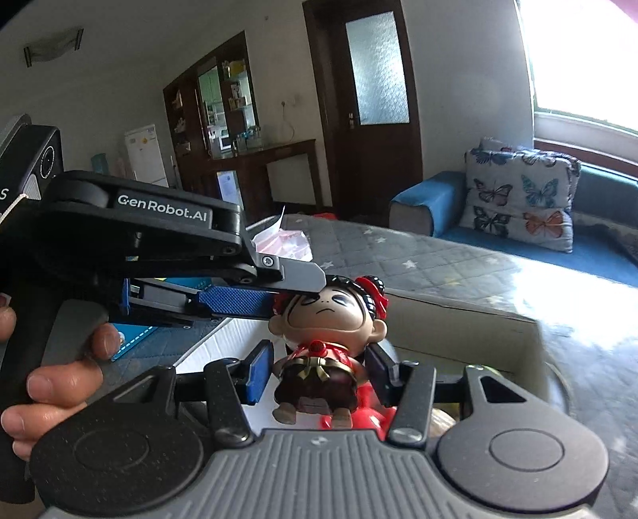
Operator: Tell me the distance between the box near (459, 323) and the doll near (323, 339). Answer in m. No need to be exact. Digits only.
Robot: 0.2
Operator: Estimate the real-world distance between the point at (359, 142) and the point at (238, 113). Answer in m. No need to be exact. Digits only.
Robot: 1.6
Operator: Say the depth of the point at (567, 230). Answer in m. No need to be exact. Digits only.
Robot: 1.0
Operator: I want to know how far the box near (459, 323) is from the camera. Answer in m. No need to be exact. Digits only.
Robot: 0.3
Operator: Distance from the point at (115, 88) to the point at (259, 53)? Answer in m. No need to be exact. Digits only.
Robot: 2.5
